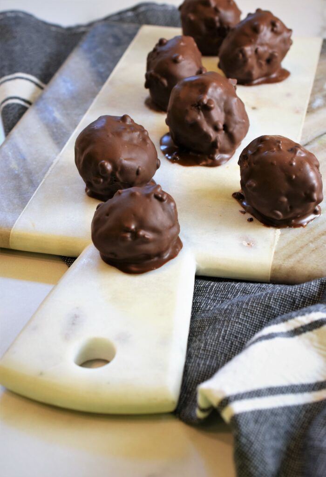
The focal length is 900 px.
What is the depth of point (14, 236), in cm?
38.3
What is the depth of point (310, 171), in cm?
36.5
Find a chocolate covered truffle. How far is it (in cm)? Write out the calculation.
Location: (204, 121)
Opposite edges: (189, 165), (219, 74)
Span in the image = √((219 - 189)² + (165 - 74)²) = 96 px
True span ≈ 4.3 cm
Depth = focal length × true span / span in the image = 900 × 4.3 / 96 = 40.3 cm
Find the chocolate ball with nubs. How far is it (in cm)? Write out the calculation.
Location: (137, 229)
Opposite edges: (97, 248), (176, 210)
Span in the image = √((176 - 97)² + (248 - 210)²) = 88 px
True span ≈ 3.4 cm
Depth = focal length × true span / span in the image = 900 × 3.4 / 88 = 34.8 cm
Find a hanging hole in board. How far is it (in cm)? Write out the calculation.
Location: (95, 353)
Opposite edges: (74, 361), (114, 346)
Span in the image = √((114 - 74)² + (361 - 346)²) = 43 px
True span ≈ 1.6 cm
Depth = focal length × true span / span in the image = 900 × 1.6 / 43 = 33.5 cm
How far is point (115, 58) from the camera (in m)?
0.516
